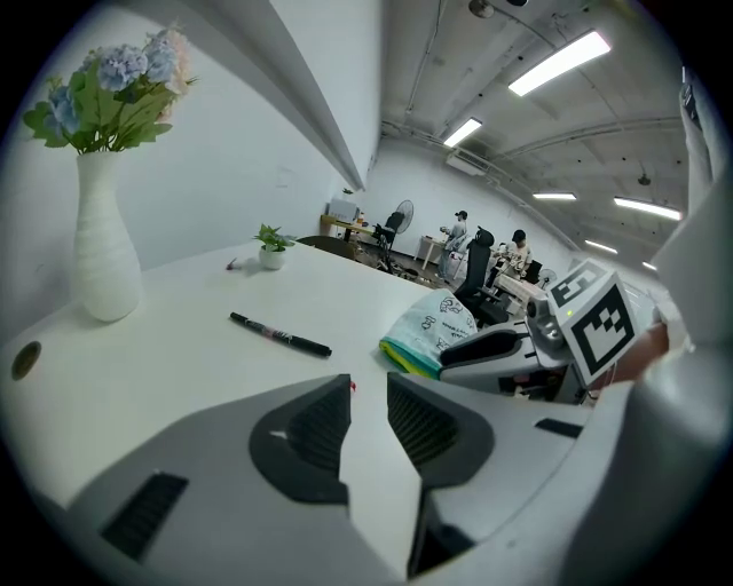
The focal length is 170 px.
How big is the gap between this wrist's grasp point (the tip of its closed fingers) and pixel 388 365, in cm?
10.2

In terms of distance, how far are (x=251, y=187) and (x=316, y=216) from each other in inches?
41.13

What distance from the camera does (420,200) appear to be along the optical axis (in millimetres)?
3942

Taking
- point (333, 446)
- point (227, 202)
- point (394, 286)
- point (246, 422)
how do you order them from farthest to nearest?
point (227, 202) > point (394, 286) > point (333, 446) > point (246, 422)

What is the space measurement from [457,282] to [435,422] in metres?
4.160

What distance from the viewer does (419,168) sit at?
365.2cm

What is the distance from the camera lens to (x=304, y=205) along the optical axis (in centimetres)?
125.1

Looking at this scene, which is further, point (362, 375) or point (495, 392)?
point (362, 375)

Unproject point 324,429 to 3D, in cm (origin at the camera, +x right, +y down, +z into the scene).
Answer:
(-2.2, 7.3, 7.7)

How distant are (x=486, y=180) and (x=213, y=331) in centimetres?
565.7

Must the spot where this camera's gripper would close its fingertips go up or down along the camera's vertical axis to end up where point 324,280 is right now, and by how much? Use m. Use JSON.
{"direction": "up", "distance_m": 0.080}

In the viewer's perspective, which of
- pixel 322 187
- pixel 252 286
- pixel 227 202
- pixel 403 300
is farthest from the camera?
pixel 322 187

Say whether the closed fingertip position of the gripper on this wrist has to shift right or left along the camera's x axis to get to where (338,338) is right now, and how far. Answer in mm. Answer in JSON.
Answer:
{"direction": "left", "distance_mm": 45}

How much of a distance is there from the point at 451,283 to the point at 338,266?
3719 millimetres

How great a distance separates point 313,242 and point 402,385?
4.319 feet

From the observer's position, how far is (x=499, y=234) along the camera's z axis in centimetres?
402.3

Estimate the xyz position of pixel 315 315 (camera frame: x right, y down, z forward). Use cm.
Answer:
(-7.7, 3.3, 25.5)

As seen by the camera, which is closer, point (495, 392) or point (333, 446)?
point (333, 446)

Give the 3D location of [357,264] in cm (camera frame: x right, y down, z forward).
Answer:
(-2.6, -8.7, 52.6)

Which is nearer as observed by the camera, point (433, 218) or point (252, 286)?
point (252, 286)

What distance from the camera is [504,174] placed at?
306.5 centimetres

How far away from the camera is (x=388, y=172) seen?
3735mm

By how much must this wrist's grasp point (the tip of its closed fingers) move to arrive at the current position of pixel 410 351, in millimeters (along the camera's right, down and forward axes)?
(44, 16, 86)

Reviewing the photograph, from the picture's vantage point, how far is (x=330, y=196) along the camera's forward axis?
1.827 meters

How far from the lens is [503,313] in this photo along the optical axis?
4.624 feet

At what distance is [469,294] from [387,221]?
9.717ft

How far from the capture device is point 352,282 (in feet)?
1.319
